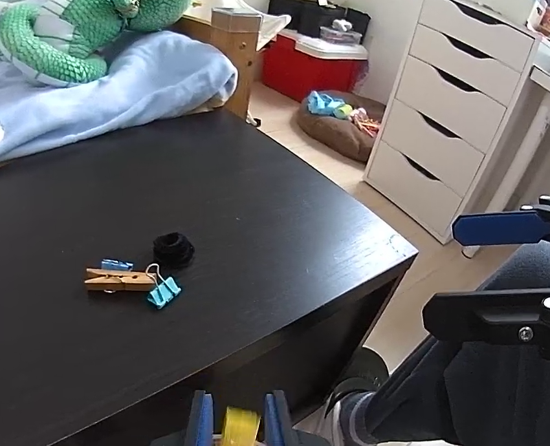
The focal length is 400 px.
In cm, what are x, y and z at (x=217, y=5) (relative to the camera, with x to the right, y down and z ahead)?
(-19.8, -86.7, 138.7)

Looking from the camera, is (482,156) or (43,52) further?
(482,156)

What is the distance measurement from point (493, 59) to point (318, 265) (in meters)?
0.836

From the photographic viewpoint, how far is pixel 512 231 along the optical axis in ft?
0.653

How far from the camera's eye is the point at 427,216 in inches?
46.17

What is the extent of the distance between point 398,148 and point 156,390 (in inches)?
43.02

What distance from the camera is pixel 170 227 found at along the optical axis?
1.271 feet

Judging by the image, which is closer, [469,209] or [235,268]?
[235,268]

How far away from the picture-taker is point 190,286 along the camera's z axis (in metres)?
0.332

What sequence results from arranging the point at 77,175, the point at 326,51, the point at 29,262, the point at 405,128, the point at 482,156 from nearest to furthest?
the point at 29,262, the point at 77,175, the point at 482,156, the point at 405,128, the point at 326,51

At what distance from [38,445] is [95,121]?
443 mm

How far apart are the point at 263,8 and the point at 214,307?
177.6cm

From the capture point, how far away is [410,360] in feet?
1.370

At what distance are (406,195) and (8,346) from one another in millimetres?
1159

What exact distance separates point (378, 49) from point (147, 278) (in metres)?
1.755

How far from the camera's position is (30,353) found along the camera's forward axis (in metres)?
0.249

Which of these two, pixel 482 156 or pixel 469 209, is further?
pixel 469 209

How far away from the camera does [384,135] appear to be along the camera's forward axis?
1.198 metres

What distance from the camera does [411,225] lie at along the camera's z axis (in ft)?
3.927

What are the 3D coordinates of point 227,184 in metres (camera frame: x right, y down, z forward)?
(-0.055, -0.046, 0.464)

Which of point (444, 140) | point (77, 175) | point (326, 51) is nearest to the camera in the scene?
point (77, 175)

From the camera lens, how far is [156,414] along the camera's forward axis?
0.281 m

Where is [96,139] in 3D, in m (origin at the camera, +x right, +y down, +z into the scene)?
(-0.244, -0.126, 0.514)
